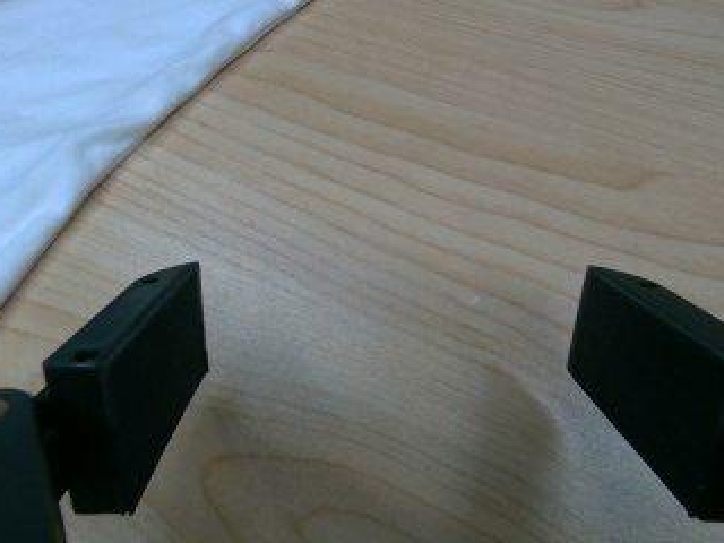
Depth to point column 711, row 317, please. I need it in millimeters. It's about 75 mm away.
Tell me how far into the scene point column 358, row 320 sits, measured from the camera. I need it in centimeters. Looks like 11.8 cm.
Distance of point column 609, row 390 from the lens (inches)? Roughly 3.4 in from the viewpoint.
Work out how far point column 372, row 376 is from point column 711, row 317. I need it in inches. Roughly 2.5 in.
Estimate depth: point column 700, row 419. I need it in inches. Depth: 2.7 in.
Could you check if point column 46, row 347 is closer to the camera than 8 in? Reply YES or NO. YES.
